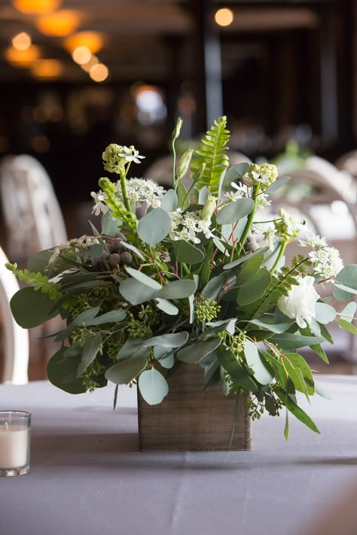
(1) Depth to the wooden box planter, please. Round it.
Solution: 1.4 m.
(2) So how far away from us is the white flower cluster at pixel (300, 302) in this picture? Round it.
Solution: 1.4 m.
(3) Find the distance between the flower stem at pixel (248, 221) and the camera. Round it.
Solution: 1.4 m.
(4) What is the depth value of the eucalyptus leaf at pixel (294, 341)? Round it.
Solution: 1.4 m.
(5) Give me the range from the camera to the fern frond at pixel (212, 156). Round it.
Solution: 1.5 m.
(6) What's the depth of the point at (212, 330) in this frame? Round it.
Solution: 1.4 m.
